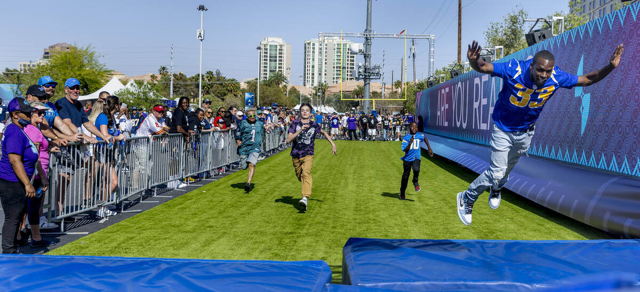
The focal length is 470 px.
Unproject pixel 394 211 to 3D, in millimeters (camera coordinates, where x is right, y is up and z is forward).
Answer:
(1397, -1236, 8734)

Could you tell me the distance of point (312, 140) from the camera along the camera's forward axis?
8.51 meters

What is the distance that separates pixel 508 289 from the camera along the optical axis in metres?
3.36

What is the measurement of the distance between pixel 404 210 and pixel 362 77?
34898 mm

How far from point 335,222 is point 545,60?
4.22m

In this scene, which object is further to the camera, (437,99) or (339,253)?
(437,99)

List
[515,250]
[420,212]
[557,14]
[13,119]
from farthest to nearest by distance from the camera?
[557,14], [420,212], [13,119], [515,250]

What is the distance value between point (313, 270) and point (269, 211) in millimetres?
4903

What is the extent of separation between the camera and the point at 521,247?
4480mm

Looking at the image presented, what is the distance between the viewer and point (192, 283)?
11.1 feet

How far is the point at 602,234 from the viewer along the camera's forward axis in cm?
713

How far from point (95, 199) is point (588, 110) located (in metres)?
8.26

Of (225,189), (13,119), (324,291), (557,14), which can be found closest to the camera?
(324,291)

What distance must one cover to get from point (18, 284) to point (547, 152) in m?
9.38

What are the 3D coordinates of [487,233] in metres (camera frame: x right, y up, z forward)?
(2.54, -1.33, 7.08)

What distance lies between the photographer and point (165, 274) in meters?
3.59

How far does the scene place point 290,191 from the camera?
35.7 feet

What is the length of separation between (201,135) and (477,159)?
7.91m

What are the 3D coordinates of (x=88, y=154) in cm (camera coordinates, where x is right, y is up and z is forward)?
(-351, -13, 705)

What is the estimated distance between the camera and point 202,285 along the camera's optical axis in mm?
3340

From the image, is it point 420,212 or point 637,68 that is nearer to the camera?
point 637,68

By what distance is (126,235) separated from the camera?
21.7ft

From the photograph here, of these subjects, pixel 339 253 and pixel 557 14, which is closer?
pixel 339 253
